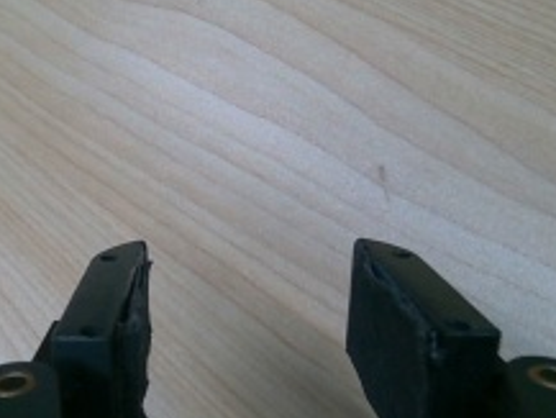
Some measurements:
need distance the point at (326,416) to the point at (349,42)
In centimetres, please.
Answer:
roughly 10 cm
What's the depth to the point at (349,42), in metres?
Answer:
Roughly 0.16 m from the viewpoint.
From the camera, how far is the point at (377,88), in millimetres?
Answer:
The depth is 152 mm.
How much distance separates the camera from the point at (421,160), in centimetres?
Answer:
Close to 14 cm.
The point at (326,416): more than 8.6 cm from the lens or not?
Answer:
Yes
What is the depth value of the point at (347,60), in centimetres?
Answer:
16 cm from the camera.
